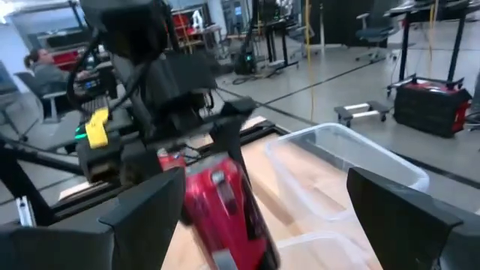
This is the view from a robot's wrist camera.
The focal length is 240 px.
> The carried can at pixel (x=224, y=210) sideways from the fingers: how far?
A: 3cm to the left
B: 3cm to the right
A
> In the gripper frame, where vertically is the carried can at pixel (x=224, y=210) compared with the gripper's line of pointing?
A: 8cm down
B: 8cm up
A
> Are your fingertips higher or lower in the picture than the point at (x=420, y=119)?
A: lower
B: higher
A
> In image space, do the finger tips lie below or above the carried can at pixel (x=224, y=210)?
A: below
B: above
B
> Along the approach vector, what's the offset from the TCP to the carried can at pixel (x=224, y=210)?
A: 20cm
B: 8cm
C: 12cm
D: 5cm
B
